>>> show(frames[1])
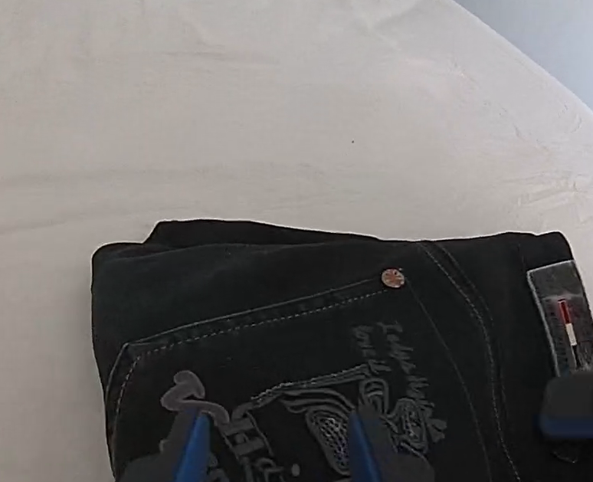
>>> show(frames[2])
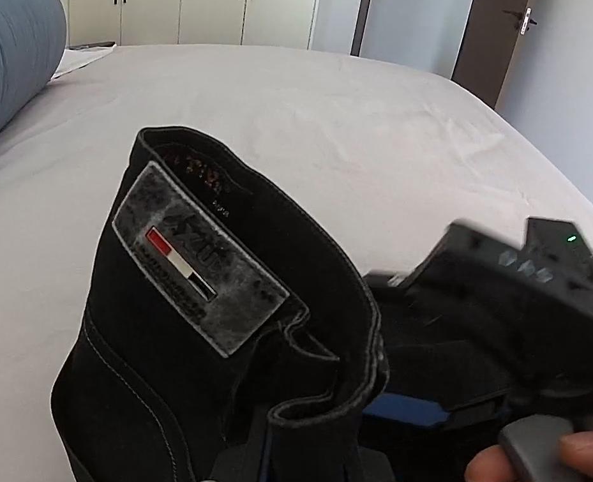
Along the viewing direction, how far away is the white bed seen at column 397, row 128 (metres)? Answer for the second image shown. Maybe 0.729 metres.
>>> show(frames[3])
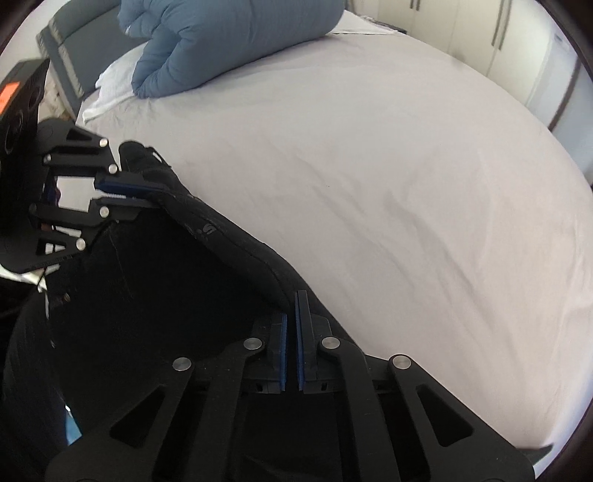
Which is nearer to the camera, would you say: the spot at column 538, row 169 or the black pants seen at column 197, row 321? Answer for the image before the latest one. That would be the black pants seen at column 197, row 321.
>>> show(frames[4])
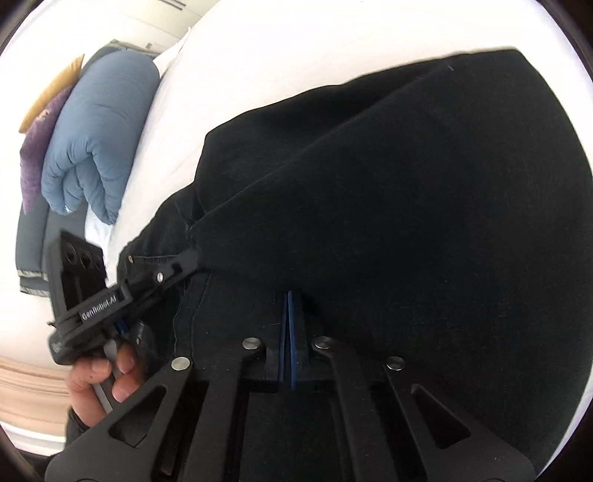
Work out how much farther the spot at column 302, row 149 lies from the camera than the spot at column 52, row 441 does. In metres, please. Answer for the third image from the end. Looks like 0.380 metres.
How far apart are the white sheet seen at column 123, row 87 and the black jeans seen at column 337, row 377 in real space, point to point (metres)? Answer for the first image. I get 0.317 metres.
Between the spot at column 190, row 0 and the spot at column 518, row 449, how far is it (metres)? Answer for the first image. It comes to 0.606 metres.
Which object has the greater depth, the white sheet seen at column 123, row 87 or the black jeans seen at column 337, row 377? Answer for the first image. The more distant is the white sheet.
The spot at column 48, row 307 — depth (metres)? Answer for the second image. About 0.290 metres from the camera.
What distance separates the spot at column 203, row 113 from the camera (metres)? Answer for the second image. I'd estimate 0.675 metres.
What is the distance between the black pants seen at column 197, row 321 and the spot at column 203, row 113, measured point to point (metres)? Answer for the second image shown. Best guess: 0.628 metres.
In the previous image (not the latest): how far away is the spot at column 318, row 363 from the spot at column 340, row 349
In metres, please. Straight line: 0.010 metres.
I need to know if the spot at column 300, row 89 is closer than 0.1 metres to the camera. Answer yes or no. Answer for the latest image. No.
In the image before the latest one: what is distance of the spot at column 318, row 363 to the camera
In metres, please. Depth: 0.077 metres.
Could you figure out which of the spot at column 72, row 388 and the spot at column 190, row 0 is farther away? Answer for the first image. The spot at column 190, row 0 is deeper.
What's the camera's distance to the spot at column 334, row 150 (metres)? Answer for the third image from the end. About 0.591 metres.
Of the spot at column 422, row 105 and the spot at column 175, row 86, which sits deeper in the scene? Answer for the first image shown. The spot at column 422, row 105 is farther.
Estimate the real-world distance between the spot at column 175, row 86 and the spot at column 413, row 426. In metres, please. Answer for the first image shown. Around 0.336 metres.
